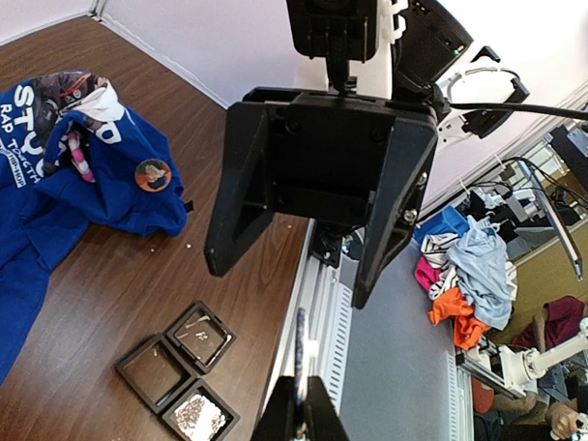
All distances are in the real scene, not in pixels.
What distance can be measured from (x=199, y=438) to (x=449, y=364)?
0.631 meters

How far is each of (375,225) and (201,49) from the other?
0.713 m

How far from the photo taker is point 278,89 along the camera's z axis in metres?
0.170

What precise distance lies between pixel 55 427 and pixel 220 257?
30.0cm

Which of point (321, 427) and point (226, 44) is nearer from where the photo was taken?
point (321, 427)

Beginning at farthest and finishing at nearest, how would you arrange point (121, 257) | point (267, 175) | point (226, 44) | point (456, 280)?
1. point (456, 280)
2. point (226, 44)
3. point (121, 257)
4. point (267, 175)

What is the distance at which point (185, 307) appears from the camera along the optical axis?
1.286ft

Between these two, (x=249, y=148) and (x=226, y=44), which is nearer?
(x=249, y=148)

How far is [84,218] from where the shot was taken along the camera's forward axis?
1.105ft

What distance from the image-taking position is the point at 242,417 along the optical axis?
0.350 m

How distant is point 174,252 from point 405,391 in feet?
1.598

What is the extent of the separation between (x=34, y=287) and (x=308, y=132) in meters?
0.331

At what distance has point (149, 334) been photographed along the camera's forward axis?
0.343 m

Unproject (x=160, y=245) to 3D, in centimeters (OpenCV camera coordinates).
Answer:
(-18.1, 3.3, 41.6)

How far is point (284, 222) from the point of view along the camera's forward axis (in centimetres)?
60.0

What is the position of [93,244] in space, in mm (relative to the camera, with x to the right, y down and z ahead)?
(-249, 28, 354)

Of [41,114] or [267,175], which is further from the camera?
[41,114]

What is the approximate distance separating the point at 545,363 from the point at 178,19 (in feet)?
4.493

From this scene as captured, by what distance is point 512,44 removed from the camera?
51.4 centimetres

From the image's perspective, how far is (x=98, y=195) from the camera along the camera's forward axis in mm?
337

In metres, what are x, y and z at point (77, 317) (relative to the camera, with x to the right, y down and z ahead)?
(-0.240, 0.106, 0.297)

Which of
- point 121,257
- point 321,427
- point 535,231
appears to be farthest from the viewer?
point 535,231

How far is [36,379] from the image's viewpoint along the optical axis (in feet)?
0.760
